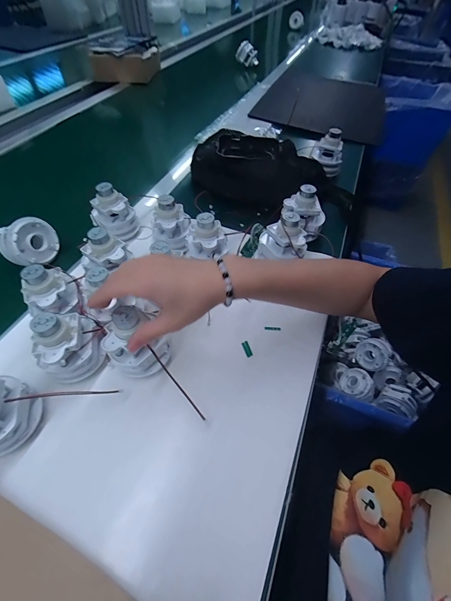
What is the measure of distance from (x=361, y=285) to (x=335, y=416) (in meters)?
0.290

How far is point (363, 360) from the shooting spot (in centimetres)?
65.1

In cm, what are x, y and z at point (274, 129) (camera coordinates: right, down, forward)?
(12.9, -45.0, 72.9)

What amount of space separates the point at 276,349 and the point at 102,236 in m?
0.268

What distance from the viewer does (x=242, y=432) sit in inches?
13.52

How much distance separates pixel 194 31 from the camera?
6.667ft

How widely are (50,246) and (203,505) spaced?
16.34 inches

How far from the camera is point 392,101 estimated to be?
4.921ft

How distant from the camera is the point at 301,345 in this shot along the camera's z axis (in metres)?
0.361

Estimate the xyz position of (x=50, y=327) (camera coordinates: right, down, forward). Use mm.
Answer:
(-170, 27, 269)

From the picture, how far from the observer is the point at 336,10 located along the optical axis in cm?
178.3

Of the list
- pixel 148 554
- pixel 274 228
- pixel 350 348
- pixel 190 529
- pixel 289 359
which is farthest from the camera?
pixel 350 348

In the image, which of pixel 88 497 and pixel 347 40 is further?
pixel 347 40

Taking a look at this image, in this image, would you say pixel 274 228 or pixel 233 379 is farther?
pixel 274 228

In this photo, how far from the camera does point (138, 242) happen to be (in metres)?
0.462

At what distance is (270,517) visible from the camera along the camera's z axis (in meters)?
0.289

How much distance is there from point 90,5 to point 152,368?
2.192 meters

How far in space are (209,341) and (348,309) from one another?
0.178 metres

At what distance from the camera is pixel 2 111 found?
796mm

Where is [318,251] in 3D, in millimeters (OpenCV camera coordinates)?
(155, -82, 460)

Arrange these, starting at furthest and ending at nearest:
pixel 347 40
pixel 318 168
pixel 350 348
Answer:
pixel 347 40, pixel 350 348, pixel 318 168

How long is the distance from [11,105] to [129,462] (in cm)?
105.9

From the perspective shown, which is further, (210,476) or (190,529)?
(210,476)
